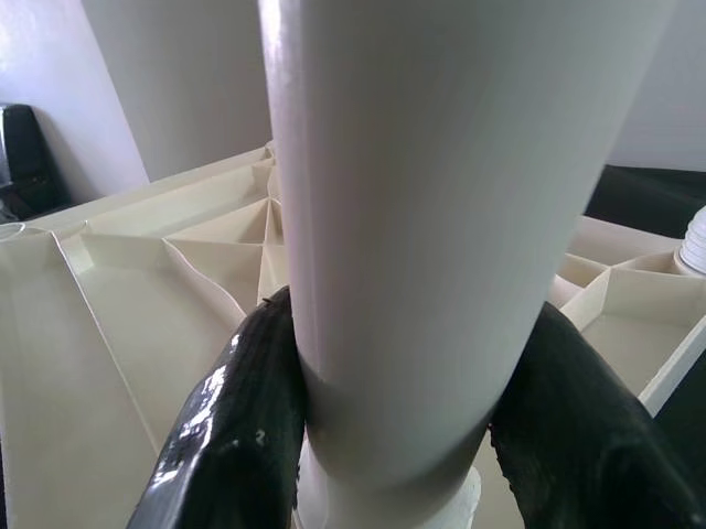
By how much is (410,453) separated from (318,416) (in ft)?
0.051

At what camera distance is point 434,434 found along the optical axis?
65 millimetres

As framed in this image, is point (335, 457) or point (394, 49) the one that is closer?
point (394, 49)

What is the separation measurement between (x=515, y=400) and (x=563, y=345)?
1.1cm

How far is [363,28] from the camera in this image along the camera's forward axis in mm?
49

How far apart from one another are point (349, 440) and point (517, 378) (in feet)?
0.089

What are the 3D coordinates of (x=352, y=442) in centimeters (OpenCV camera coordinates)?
(0.0, 2.8, 6.8)

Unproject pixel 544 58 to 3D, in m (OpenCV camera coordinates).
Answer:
(0.021, -0.022, 0.049)

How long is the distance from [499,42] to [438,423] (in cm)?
5.0

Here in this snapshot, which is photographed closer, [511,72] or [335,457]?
[511,72]

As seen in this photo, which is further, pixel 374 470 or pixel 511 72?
pixel 374 470

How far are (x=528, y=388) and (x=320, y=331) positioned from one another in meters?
0.031

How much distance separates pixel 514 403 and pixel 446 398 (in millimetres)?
11

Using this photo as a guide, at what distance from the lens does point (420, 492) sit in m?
0.074

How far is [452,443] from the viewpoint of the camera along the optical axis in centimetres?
6.8

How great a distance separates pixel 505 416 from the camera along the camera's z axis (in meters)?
0.066

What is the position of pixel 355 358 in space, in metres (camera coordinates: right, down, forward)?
(0.000, 0.013, 0.060)

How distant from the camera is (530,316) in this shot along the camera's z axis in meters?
0.060

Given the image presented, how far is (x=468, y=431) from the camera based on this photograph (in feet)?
0.222

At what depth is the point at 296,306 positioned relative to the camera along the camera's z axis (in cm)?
6.5

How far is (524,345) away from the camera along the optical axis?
0.065 metres
